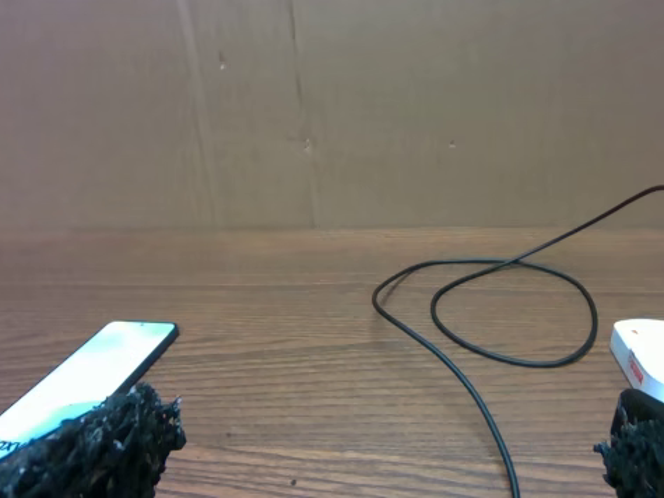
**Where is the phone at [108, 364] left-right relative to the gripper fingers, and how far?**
24.5 centimeters to the left

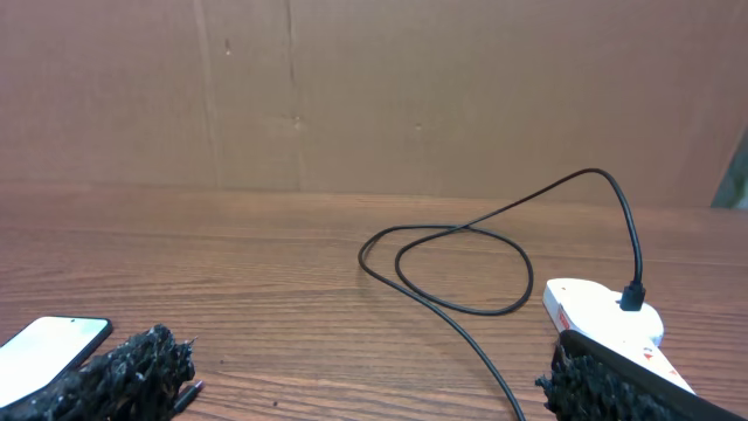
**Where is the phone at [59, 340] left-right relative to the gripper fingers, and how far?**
27.3 centimeters to the left

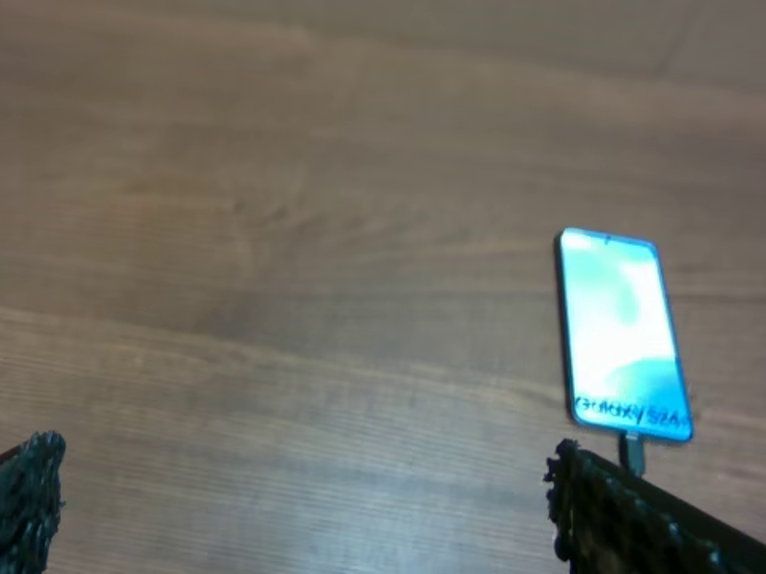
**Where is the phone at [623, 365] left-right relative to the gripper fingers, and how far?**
20.8 centimeters to the right

